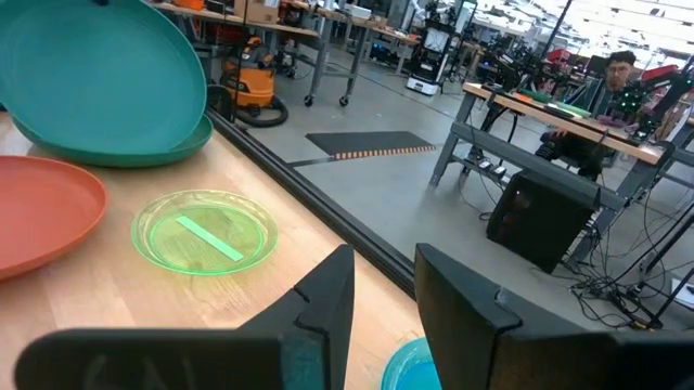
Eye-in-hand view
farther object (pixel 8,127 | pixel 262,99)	pixel 262,99
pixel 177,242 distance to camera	38cm
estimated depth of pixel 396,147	343cm
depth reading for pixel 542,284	206cm
